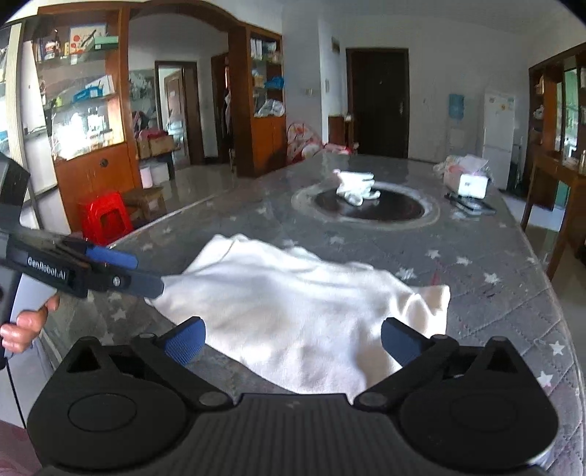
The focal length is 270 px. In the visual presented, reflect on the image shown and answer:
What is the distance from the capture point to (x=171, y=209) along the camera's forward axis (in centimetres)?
271.2

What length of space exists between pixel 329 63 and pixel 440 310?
14.163 ft

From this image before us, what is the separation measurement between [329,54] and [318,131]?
133.1cm

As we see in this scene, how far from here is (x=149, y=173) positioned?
3557 millimetres

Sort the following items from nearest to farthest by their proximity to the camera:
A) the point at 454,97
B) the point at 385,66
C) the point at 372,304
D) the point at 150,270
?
the point at 372,304, the point at 150,270, the point at 454,97, the point at 385,66

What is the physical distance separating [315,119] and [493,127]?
2619 millimetres

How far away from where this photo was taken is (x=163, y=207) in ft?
6.563

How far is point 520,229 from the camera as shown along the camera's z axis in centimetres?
42.0

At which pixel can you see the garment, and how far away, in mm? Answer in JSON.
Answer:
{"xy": [300, 311], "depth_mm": 228}

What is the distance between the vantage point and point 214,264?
0.303 meters

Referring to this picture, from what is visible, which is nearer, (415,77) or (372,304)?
(372,304)

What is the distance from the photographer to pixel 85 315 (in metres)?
0.256

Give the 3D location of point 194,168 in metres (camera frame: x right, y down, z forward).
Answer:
(-1.783, -1.542, 4.531)

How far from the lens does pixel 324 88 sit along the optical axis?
342.0 centimetres

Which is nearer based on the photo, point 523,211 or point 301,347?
point 301,347

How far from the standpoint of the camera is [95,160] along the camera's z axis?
1.604m

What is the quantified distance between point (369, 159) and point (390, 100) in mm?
3770

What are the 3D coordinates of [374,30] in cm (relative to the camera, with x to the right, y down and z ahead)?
(133.5, -365.4, 317.9)
